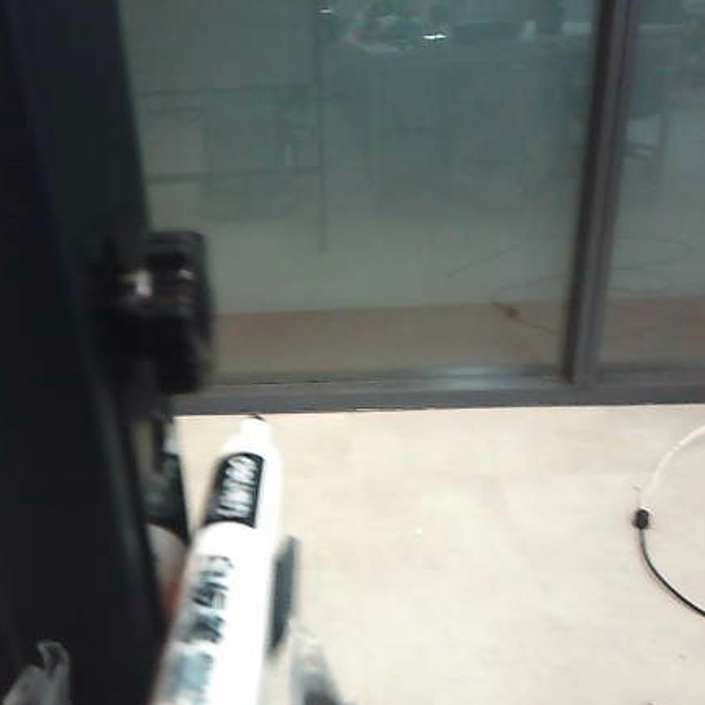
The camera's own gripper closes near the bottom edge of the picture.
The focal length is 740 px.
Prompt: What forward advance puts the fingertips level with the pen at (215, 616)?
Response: 1.1 centimeters

